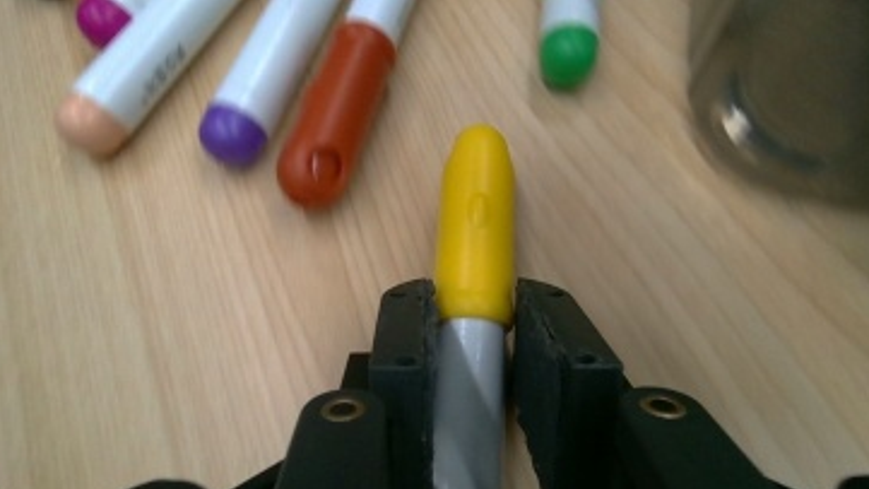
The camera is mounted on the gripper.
Is the yellow marker at column 475, row 268 or the white marker at column 258, row 87 the nearer one? The yellow marker
What's the range from the camera to the red marker at column 318, row 157? 11.5 centimeters
How far is it from the red marker at column 318, row 157 over to the green marker at column 578, row 42? 6.9 centimeters
I'm about to grab the yellow marker at column 475, row 268. How wide is it? 1.4 centimeters
